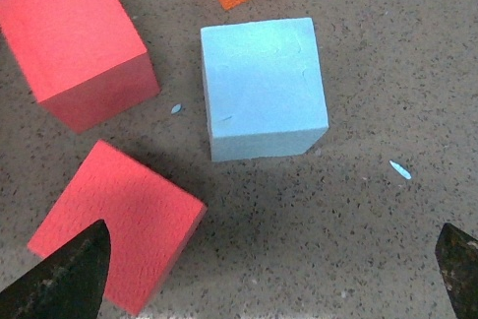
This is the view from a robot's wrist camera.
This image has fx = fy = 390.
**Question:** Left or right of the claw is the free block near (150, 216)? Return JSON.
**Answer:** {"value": "left"}

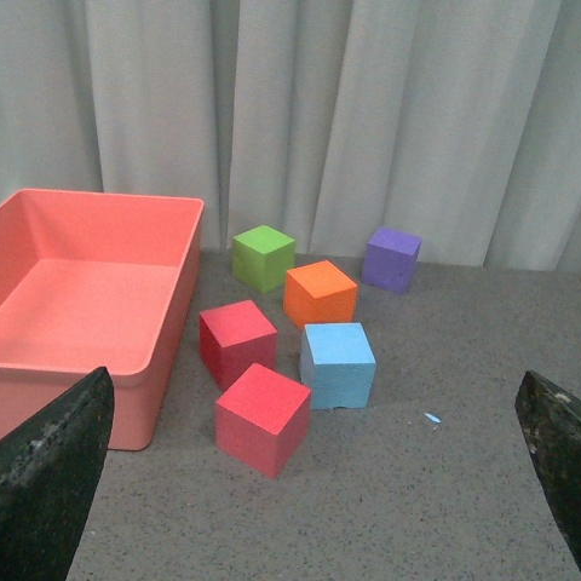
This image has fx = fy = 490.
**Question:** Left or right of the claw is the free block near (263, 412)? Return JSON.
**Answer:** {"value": "left"}

